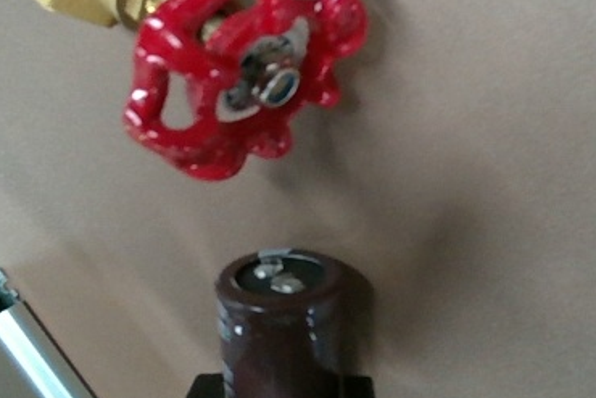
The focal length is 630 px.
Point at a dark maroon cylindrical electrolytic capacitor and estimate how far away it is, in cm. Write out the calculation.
Position in the image: (277, 294)
Endpoints: (226, 385), (340, 383)
Size in the image = sqrt((340 - 226)**2 + (385 - 383)**2) = 114 px
Real size ~ 2.7 cm
Distance = focal length * real size / size in the image = 630 * 2.7 / 114 = 14.9 cm
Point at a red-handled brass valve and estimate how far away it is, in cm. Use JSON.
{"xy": [253, 45], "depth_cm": 10.2}
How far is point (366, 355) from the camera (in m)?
0.162
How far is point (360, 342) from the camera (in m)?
0.161
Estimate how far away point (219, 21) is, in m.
0.101
